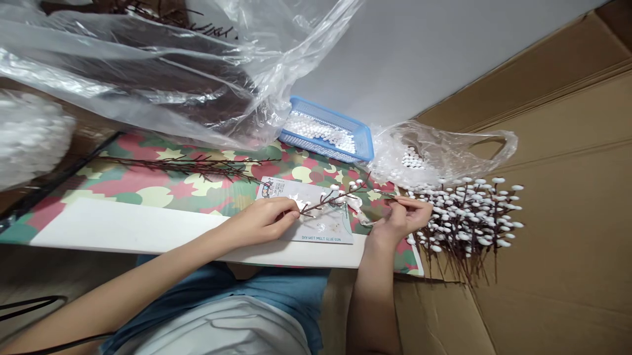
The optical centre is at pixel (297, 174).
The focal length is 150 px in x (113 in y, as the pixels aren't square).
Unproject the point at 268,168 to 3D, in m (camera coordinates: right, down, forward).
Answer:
(-0.061, -0.016, 0.325)

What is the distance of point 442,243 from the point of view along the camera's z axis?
1.234 feet

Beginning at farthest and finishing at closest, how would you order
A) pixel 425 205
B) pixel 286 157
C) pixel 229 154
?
pixel 286 157, pixel 229 154, pixel 425 205

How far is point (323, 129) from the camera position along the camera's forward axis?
448 mm

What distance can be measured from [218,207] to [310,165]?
0.752ft

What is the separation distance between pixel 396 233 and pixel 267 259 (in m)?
0.209

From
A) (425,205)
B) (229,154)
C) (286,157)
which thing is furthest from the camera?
(286,157)

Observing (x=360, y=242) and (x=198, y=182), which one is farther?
(x=360, y=242)

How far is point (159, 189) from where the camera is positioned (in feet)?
0.782

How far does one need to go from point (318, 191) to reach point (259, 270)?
34.9 cm

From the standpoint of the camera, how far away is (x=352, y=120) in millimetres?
461

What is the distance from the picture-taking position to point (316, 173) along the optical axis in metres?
0.372

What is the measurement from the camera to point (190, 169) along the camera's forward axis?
10.21 inches

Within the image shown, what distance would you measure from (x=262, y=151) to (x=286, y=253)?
0.264 m

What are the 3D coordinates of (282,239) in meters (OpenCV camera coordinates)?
(-0.024, 0.146, 0.258)

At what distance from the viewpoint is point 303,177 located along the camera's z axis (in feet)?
1.141

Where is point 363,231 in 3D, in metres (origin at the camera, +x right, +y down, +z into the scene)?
(0.141, 0.161, 0.329)

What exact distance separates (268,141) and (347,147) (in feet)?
0.934

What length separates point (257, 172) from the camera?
312mm

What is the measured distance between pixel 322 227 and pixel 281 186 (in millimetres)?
132

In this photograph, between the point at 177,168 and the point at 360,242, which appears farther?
the point at 360,242

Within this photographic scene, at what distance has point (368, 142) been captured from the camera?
436mm

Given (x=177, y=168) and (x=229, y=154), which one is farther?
(x=229, y=154)
